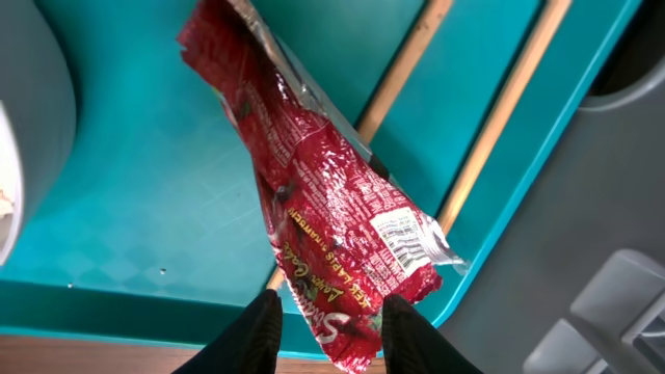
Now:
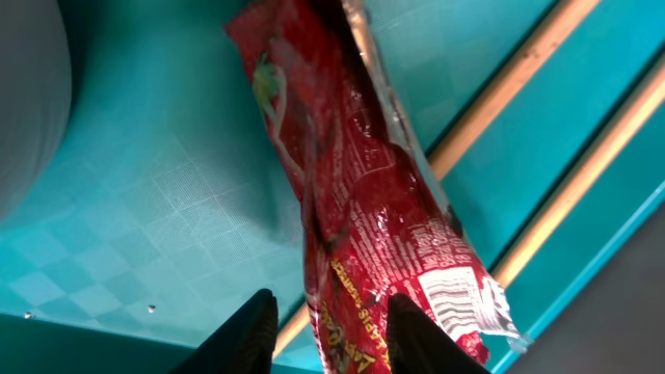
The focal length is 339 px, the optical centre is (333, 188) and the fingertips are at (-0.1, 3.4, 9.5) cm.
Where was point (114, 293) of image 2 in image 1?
[133, 262]
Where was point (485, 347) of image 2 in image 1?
[439, 276]
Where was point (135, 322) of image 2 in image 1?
[152, 284]
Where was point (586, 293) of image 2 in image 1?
[520, 219]
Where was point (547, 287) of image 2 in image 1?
[484, 217]
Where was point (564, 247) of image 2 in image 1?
[493, 181]
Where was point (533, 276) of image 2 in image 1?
[473, 210]
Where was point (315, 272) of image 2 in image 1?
[273, 218]
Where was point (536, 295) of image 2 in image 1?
[477, 225]
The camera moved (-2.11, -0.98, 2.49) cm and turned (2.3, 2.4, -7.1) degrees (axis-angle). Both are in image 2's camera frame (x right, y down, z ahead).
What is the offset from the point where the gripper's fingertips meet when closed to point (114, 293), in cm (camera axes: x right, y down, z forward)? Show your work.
Match in image 1: (133, 262)
Lens distortion: small
Corrected for the turn = (133, 262) rotated by (-2.3, -2.4, 7.1) degrees = (103, 251)
Shift in y = 251 − 293 = -42 px
Pixels from centre = 251 − 188 = 63 px
Depth = (focal length × move down − pixels from centre × move ahead) ÷ shift = (339 × (-0.98) − 63 × 2.49) ÷ (-42) = (-332.22 − 156.87) ÷ (-42) = -489.09 ÷ (-42) = 11.6 cm
Right of the camera = (x − centre x) × depth ÷ focal length = (114 − 333) × 11.6 ÷ 339 = -7.5 cm
Down from the camera = (y − centre y) × depth ÷ focal length = (293 − 188) × 11.6 ÷ 339 = 3.6 cm
From the fingertips = (right, down, depth) − fingertips = (-7.5, 3.6, 11.6) − (-0.1, 3.4, 9.5) = (-7.4, 0.2, 2.1) cm
Would closing now pinch that exact spot? no
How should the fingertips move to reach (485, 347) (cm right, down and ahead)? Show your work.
Match in image 1: (439, 276)
Lens distortion: small
Corrected for the turn = (439, 276) rotated by (-2.3, -2.4, 7.1) degrees = (412, 301)
Shift in x = 412 − 485 = -73 px
Pixels from centre = 412 − 333 = 79 px
Depth = (focal length × move right − pixels from centre × move ahead) ÷ shift = (339 × (-2.11) − 79 × 2.49) ÷ (-73) = (-715.29 − 196.71) ÷ (-73) = -912 ÷ (-73) = 12.5 cm
Right of the camera = (x − centre x) × depth ÷ focal length = (485 − 333) × 12.5 ÷ 339 = 5.6 cm
Down from the camera = (y − centre y) × depth ÷ focal length = (347 − 188) × 12.5 ÷ 339 = 5.9 cm
From the fingertips = (right, down, depth) − fingertips = (5.6, 5.9, 12.5) − (-0.1, 3.4, 9.5) = (5.7, 2.5, 3.0) cm
Would closing now pinch that exact spot? no
